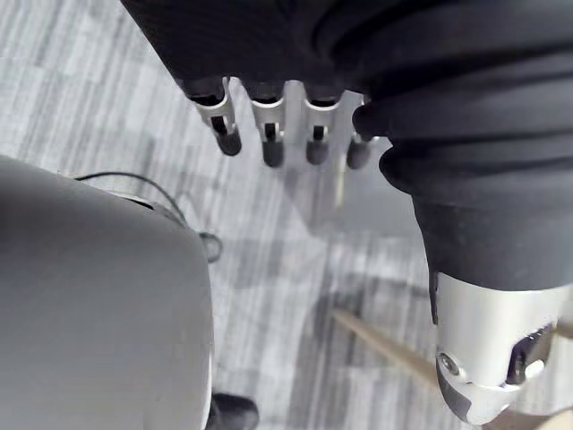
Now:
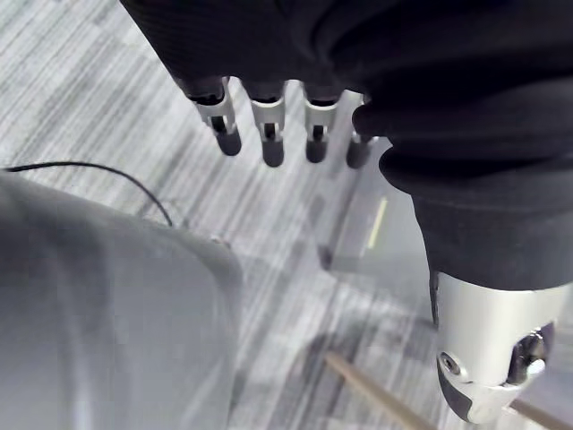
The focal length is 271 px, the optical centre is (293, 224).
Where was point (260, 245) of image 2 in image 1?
[245, 228]
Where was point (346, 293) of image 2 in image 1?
[339, 253]
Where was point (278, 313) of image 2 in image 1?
[278, 286]
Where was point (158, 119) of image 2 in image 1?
[120, 137]
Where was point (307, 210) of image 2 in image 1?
[283, 184]
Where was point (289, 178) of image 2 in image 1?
[258, 158]
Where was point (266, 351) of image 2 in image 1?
[275, 321]
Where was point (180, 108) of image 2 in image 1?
[136, 120]
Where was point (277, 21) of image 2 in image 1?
on the gripper
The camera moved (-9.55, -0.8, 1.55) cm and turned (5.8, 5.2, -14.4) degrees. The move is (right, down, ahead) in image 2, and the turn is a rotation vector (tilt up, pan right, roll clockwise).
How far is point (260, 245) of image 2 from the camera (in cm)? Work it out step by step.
Match in image 1: (245, 228)
Lens distortion: small
With the camera's turn undone = (245, 228) rotated by (-5.8, -5.2, 14.4) degrees = (216, 240)
Shift in x = 216 - 260 = -44 px
Pixels from centre = 216 - 293 = -77 px
Depth = (focal length * move right - pixels from centre * move ahead) / shift = (271 * (-9.55) - (-77) * 1.55) / (-44) = (-2588.05 - (-119.35)) / (-44) = -2468.7 / (-44) = 56.1 cm
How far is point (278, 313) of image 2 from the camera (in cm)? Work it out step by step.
Match in image 1: (278, 286)
Lens distortion: small
With the camera's turn undone = (278, 286) rotated by (-5.8, -5.2, 14.4) degrees = (233, 307)
Shift in x = 233 - 278 = -45 px
Pixels from centre = 233 - 293 = -60 px
Depth = (focal length * move right - pixels from centre * move ahead) / shift = (271 * (-9.55) - (-60) * 1.55) / (-45) = (-2588.05 - (-93)) / (-45) = -2495.05 / (-45) = 55.4 cm
